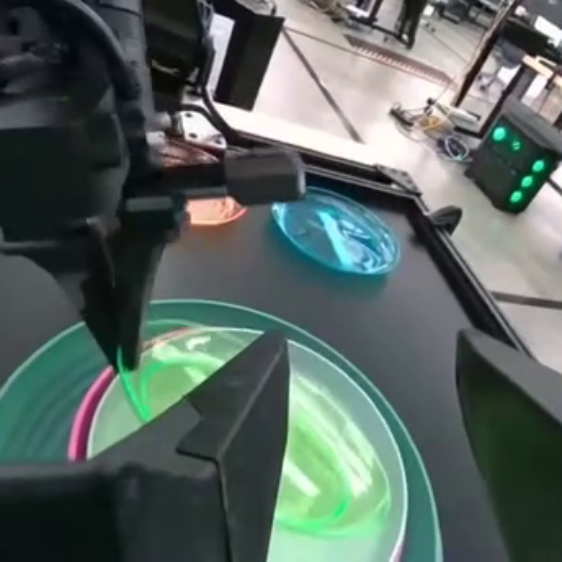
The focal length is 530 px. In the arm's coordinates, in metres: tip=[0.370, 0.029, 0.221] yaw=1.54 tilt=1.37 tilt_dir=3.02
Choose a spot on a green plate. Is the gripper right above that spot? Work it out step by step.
Green plate: pixel (345, 440)
Going straight down, the gripper lands: below the picture
Gap right in the picture ≈ 0.077 m
Gap up in the picture ≈ 0.132 m
Picture right, in the arm's axes = (cos(yaw), sin(yaw)) = (cos(1.54), sin(1.54)) = (0.031, 1.000)
Picture up, in the arm's axes = (-sin(yaw), cos(yaw)) = (-1.000, 0.031)
Move = gap right × picture right + gap up × picture up = 0.077 × (0.031, 1.000) + 0.132 × (-1.000, 0.031) = (-0.130, 0.081) m
New position = tip + move = (0.370, 0.029) + (-0.130, 0.081) = (0.240, 0.110) m
Distance to move = √((-0.130)² + 0.081²) = 0.153 m
Lined up (within 0.02 m)? 0.153 ≥ 0.02, so no
